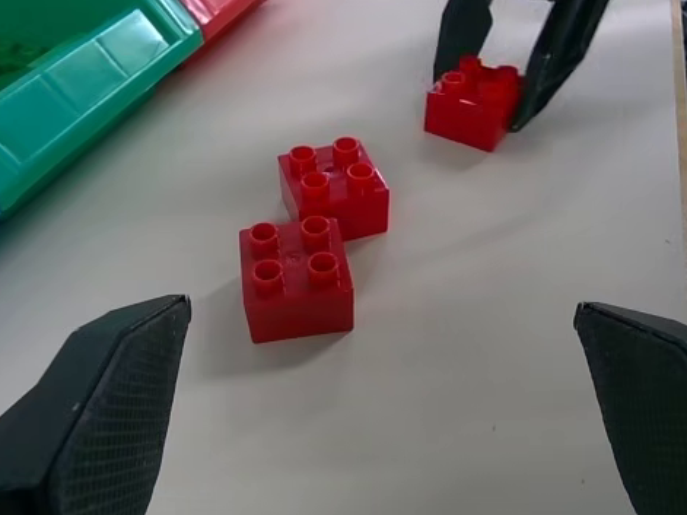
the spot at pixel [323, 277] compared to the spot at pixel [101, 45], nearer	spot at pixel [323, 277]
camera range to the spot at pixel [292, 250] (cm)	17.4
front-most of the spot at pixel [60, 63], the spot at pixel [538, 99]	spot at pixel [60, 63]
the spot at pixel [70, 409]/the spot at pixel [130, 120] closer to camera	spot at pixel [70, 409]
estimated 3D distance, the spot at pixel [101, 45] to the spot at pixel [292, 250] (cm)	11.8
